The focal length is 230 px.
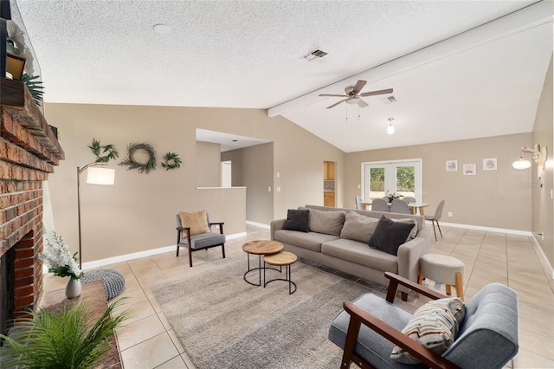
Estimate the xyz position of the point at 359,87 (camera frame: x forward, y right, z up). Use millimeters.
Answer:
(3271, 1158, 1364)

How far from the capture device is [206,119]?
190 inches

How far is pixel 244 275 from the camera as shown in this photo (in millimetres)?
3139

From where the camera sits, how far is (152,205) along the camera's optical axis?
4.18 metres

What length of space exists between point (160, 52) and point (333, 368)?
3096 mm

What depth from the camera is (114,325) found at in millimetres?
962

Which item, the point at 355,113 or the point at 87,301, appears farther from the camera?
the point at 355,113

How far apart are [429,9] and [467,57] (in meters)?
1.62

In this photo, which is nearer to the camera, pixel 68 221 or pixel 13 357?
pixel 13 357

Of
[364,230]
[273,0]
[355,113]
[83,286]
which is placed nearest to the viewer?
[273,0]

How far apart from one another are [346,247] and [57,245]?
2966 millimetres

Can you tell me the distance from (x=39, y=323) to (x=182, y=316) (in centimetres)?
150

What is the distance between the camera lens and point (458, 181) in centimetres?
638

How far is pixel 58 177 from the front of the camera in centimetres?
338

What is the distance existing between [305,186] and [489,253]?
4.22 metres

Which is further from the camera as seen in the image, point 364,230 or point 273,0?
point 364,230

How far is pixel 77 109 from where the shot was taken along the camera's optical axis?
3.48 m

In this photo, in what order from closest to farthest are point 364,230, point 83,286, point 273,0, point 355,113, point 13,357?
point 13,357 < point 273,0 < point 83,286 < point 364,230 < point 355,113

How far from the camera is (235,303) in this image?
2.48 m

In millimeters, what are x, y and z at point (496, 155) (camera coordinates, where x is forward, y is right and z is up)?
(5793, 5443, 719)

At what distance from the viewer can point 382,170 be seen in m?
7.87

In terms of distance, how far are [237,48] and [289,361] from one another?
2874 mm

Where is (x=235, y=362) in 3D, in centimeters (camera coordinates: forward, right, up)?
(169, -30, -129)
